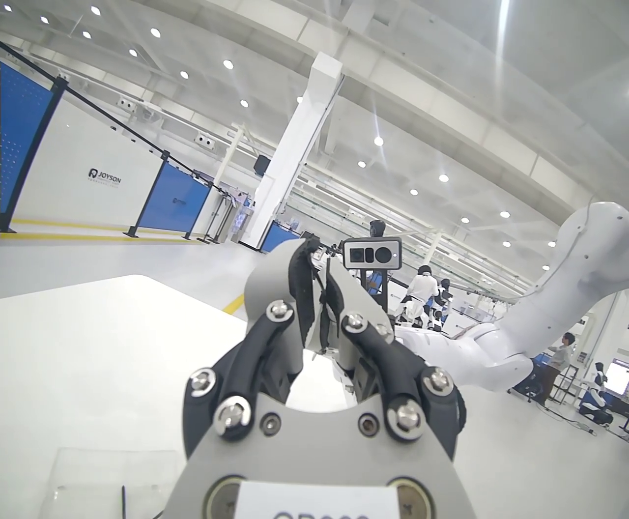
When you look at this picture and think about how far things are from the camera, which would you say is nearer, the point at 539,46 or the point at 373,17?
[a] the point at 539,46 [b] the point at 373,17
[a]

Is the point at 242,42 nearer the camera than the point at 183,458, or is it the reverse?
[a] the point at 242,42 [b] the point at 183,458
[b]

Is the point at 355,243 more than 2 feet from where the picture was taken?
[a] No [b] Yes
[a]

